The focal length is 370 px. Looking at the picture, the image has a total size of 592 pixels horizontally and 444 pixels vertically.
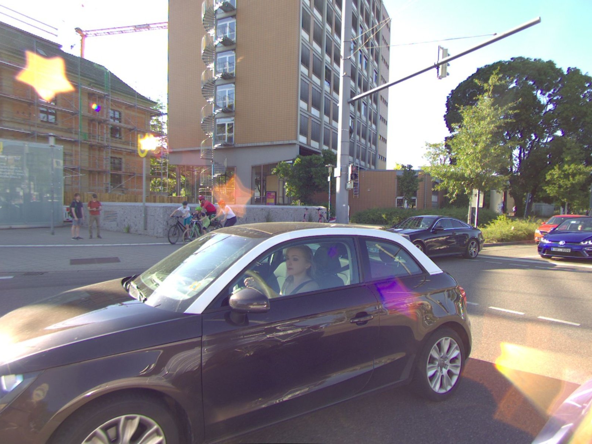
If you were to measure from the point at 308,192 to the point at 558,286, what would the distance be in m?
29.0

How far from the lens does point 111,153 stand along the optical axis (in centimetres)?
3182

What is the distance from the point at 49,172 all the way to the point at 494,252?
21.0 metres

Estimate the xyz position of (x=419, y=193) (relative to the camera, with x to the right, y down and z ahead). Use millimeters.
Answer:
(12305, -2749, 37226)

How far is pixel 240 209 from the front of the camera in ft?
64.3

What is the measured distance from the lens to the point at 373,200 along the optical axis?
38777 mm

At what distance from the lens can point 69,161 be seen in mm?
27649

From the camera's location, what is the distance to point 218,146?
137 ft

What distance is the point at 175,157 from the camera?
45.0 m

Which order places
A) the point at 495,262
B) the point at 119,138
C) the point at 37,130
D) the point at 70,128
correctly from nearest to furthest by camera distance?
the point at 495,262 → the point at 37,130 → the point at 70,128 → the point at 119,138

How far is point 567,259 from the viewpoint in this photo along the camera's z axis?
1201cm

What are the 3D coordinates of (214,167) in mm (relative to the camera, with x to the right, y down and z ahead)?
(-8980, -5752, 39638)

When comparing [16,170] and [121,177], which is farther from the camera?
[121,177]

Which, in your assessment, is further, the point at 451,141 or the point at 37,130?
the point at 37,130

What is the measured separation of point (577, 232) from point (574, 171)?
15.9 metres

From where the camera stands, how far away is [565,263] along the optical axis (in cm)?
1100

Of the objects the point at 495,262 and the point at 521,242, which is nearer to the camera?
the point at 495,262

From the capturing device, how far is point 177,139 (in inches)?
1738

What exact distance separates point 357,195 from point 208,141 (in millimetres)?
17956

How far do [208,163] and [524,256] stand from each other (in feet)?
117

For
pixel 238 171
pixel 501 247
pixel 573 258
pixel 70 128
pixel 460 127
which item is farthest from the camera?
pixel 238 171

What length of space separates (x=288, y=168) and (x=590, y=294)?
29.7 meters

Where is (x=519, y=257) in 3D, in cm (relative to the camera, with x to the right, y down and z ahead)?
(743, 113, 1255)
